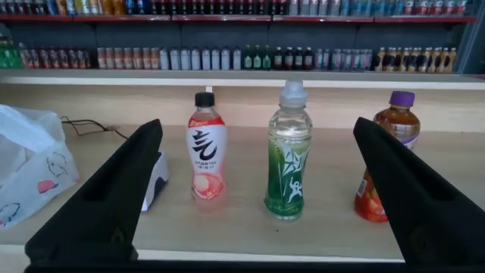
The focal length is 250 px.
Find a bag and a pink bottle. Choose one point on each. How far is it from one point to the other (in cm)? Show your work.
Bag: at (38, 166), depth: about 47.8 cm
Pink bottle: at (206, 131), depth: about 36.1 cm
Difference across the image: about 35.0 cm
Depth difference = 47.8 - 36.1 = 11.7 cm
Straight-line distance = sqrt(difference across the image^2 + depth difference^2) = sqrt(35.0^2 + 11.7^2) = 36.9 cm
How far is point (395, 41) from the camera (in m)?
2.133
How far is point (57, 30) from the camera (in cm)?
223.8
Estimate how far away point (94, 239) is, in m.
0.068
